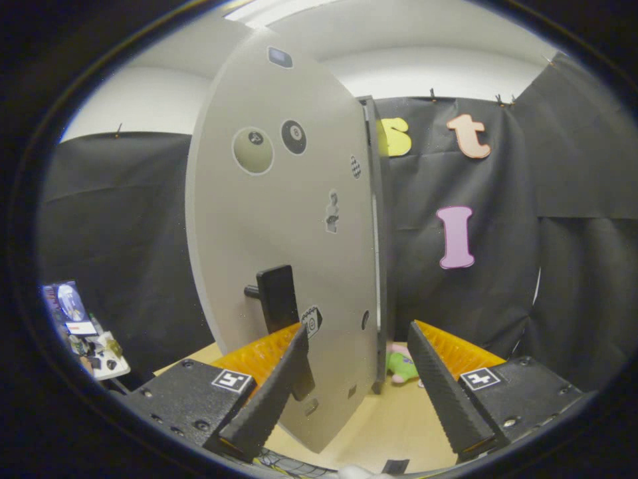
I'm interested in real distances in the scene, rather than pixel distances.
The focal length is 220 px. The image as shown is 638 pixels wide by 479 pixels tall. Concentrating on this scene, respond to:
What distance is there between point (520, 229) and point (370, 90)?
1.177 metres

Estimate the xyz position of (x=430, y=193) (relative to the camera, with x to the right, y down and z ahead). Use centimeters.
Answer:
(49.4, -24.6, 86.6)

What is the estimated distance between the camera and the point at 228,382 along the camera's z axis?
0.069 meters

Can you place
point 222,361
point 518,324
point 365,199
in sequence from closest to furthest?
point 222,361 → point 365,199 → point 518,324

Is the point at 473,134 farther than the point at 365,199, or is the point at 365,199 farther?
the point at 473,134

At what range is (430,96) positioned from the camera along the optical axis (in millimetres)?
797

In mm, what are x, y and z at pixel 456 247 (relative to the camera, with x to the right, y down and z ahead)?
(607, 38, 827)

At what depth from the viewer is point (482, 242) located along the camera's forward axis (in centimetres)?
78.0

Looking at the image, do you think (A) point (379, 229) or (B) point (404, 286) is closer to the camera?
(A) point (379, 229)

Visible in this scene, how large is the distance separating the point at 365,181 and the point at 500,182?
81.2 cm

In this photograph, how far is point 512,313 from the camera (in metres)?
0.702

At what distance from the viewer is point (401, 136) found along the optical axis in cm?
89.6

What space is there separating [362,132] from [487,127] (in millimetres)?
871

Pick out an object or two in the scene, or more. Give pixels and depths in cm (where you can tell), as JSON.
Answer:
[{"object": "small green toy", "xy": [401, 366], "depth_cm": 55.5}, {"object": "cabinet door", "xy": [281, 233]}]

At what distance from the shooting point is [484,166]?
2.421 ft

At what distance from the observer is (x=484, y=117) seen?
2.250 ft

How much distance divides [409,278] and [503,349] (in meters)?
0.772

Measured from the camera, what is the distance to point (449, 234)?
83.9cm
